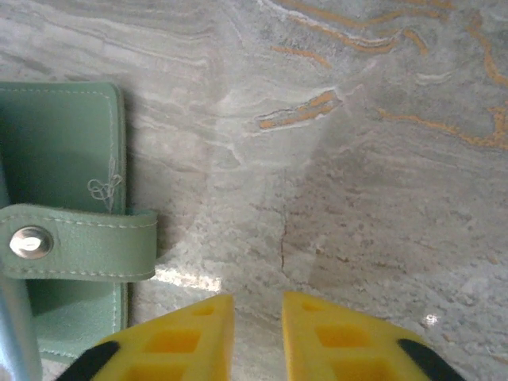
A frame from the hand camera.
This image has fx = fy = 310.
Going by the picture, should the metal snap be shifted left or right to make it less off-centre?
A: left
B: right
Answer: B
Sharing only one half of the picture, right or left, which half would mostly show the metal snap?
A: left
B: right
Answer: A
